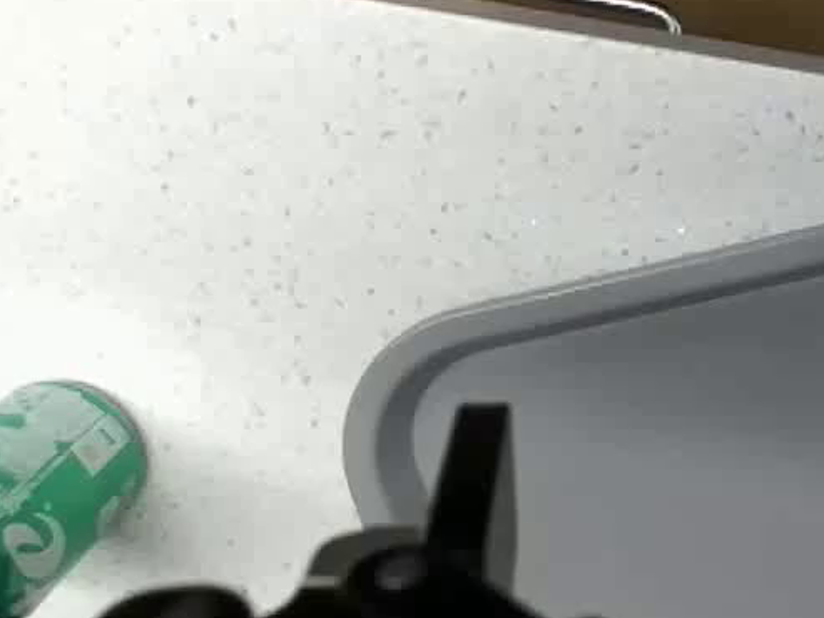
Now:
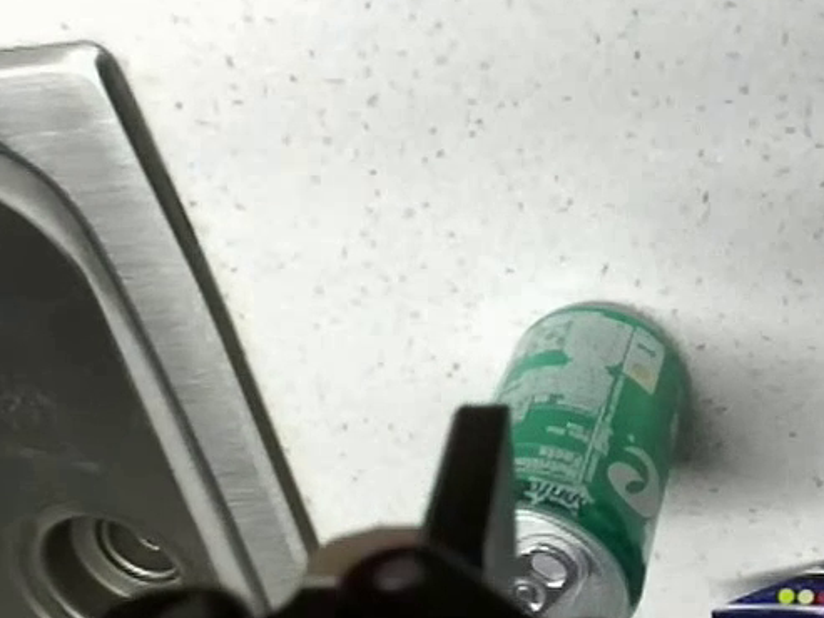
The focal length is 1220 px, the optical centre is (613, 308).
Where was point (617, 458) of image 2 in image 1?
[22, 520]
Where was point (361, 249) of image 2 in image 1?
out of view
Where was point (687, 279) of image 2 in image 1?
[168, 385]
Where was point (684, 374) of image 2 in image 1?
[143, 466]
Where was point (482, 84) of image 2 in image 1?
[26, 170]
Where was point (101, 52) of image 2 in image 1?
out of view
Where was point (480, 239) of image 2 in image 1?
out of view
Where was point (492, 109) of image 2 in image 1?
[30, 193]
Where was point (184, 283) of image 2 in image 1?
out of view
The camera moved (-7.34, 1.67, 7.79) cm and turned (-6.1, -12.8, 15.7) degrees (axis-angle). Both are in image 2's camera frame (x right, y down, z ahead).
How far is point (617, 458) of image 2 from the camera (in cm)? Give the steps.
Match in image 1: (22, 520)
Lens distortion: small
With the camera's turn undone = (22, 520) rotated by (6.1, 12.8, -15.7) degrees = (388, 482)
Shift in x = 388 - 617 = -229 px
Pixels from centre = 388 - 613 = -225 px
Depth = (focal length * move right - pixels from centre * move ahead) / shift = (1220 * (-7.34) - (-225) * 7.79) / (-229) = (-8954.8 - (-1752.75)) / (-229) = -7202.05 / (-229) = 31.4 cm
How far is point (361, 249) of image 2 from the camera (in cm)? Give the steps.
Match in image 1: out of view, so can't triangulate
Estimated depth ≈ 38.7 cm
